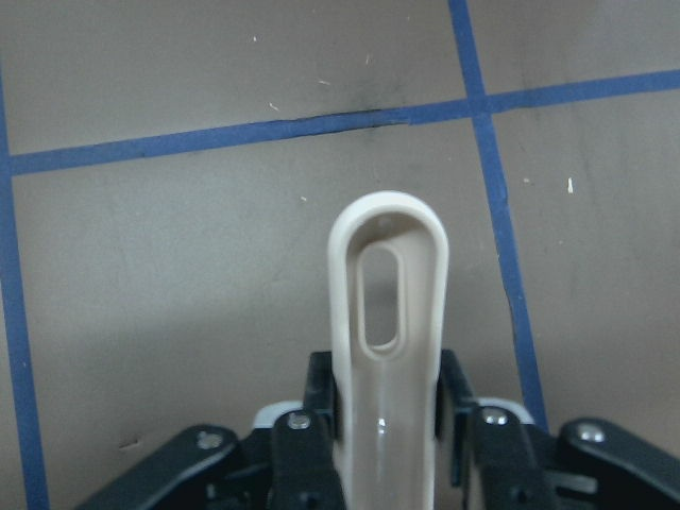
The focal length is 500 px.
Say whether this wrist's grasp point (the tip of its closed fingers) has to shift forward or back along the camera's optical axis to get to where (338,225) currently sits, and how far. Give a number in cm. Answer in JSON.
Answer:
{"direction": "back", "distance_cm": 2.3}

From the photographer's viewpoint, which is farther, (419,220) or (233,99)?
(233,99)

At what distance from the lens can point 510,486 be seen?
0.08 metres

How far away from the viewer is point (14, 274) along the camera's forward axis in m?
0.23

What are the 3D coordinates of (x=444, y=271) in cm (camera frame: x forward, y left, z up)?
(14.7, -2.8, -0.5)

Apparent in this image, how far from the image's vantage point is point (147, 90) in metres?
0.24

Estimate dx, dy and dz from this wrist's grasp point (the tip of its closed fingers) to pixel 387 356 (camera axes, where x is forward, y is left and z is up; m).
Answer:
(0.006, -0.002, 0.005)

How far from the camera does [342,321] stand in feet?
0.45

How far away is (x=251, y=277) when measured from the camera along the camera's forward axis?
9.44 inches

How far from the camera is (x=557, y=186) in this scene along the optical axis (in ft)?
0.83

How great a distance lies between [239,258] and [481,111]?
0.468ft

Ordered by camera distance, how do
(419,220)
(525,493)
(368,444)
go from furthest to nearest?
(368,444), (419,220), (525,493)

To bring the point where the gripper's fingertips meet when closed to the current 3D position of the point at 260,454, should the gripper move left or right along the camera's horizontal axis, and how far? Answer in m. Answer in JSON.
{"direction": "left", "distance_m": 0.030}

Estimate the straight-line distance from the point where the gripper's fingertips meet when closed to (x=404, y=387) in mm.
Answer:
9

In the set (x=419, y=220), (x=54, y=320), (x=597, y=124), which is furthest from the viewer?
(x=597, y=124)

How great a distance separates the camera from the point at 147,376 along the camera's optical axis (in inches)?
9.19

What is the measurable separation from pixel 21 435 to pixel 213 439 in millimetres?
181

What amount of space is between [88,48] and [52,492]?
8.34 inches

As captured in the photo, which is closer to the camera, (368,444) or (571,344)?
(368,444)

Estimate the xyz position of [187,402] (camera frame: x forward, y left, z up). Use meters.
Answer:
(0.234, 0.076, -0.070)

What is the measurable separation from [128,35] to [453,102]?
0.543 feet

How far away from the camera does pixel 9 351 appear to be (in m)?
0.23

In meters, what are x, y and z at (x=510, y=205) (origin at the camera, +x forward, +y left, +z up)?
(0.250, -0.082, 0.024)

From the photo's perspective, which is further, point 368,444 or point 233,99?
point 233,99

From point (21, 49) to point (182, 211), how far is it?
0.370ft

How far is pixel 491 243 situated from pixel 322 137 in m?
0.10

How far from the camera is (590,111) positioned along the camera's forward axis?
256 millimetres
